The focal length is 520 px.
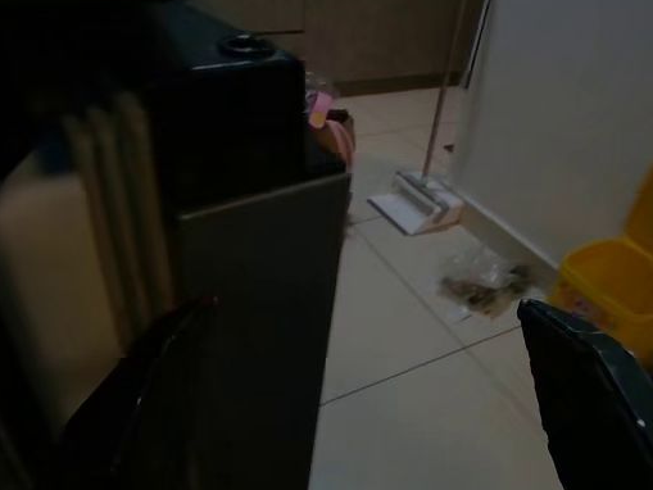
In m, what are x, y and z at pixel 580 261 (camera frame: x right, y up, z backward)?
(0.501, -0.032, -0.999)

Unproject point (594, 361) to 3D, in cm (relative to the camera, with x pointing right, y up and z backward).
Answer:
(4.3, -1.8, -8.0)

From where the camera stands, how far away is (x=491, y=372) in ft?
3.36

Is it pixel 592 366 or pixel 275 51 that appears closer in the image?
pixel 592 366

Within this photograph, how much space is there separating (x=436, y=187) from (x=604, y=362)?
1.36 metres

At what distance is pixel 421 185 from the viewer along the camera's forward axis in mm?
1394

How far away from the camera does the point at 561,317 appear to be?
0.314ft

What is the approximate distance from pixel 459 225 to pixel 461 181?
0.386ft

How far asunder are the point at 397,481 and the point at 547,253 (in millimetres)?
655

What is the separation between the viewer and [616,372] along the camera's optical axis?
3.02 inches

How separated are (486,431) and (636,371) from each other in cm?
93.7

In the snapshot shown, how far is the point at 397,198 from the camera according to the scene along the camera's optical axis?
1425mm

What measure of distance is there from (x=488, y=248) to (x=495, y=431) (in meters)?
0.53

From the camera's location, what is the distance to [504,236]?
50.28 inches

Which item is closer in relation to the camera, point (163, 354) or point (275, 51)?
point (163, 354)

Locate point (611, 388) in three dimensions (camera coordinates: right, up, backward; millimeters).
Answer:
(42, -21, -75)

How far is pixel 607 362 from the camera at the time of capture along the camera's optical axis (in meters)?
0.08

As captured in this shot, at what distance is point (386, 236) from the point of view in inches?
52.15

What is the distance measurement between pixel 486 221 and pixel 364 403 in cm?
61.6

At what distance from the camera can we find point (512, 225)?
4.153ft
